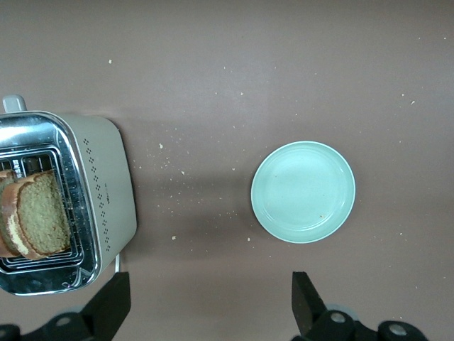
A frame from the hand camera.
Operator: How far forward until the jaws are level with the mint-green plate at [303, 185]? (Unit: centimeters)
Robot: 37.2 centimeters
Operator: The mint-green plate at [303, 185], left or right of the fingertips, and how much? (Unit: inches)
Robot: right: 6.0 inches
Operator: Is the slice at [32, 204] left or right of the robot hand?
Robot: left
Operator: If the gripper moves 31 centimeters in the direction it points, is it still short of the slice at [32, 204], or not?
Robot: no
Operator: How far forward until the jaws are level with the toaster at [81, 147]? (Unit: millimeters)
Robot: 206 millimeters
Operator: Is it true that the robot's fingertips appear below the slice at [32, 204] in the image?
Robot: yes
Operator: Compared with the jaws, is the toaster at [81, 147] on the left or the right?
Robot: left
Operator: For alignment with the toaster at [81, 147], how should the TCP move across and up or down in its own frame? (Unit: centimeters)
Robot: left: 18.7 centimeters; up: 7.9 centimeters
